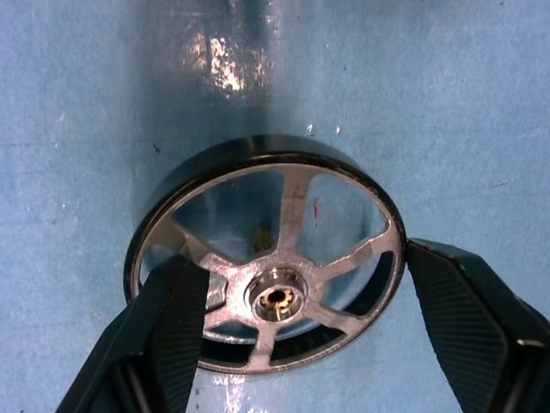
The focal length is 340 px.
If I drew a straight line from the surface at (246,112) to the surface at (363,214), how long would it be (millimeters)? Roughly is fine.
56
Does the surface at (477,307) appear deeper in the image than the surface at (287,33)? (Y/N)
N.
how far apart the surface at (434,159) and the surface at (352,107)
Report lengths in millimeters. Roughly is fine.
38
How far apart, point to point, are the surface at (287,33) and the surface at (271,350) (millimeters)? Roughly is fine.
104
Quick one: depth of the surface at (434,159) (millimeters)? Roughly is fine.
125
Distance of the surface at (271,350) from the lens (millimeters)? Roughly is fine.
118
